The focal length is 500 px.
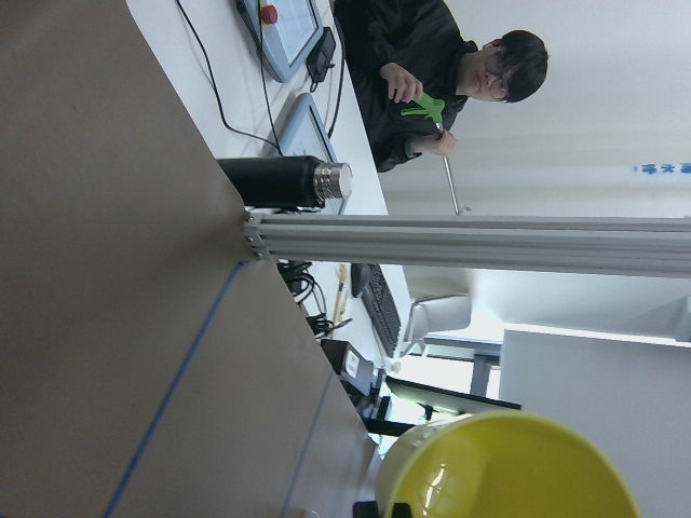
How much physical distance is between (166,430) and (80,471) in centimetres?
9.5

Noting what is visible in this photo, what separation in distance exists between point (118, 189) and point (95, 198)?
2.5cm

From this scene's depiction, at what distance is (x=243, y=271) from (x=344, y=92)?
668 mm

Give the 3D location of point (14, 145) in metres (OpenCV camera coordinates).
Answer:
(-0.243, -0.086, 0.366)

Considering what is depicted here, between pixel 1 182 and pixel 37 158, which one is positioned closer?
pixel 1 182

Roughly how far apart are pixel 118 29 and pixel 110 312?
25.1 cm

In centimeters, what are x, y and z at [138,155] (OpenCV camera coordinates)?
(-19.4, -9.9, 46.9)

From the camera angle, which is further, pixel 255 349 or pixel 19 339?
pixel 255 349

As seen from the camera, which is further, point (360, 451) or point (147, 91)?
point (360, 451)

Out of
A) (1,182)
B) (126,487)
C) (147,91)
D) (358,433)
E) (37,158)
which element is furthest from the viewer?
(358,433)

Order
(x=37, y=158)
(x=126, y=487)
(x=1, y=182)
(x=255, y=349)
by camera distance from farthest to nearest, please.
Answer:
(x=255, y=349) → (x=126, y=487) → (x=37, y=158) → (x=1, y=182)

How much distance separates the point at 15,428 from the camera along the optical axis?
0.362m

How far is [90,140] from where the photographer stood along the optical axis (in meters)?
0.423

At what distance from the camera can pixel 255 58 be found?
2.688 ft

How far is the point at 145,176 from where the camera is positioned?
1.559 ft

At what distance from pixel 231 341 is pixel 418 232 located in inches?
9.87

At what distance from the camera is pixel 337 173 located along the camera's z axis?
63.6cm

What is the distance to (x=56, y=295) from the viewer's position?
15.48 inches

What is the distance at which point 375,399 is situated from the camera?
1.037m

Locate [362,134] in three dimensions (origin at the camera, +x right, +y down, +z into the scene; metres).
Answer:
(0.039, -0.309, 1.213)

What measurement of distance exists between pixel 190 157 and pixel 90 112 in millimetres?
121

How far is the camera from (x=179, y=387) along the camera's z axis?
1.676 ft

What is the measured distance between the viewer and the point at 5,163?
0.360 metres
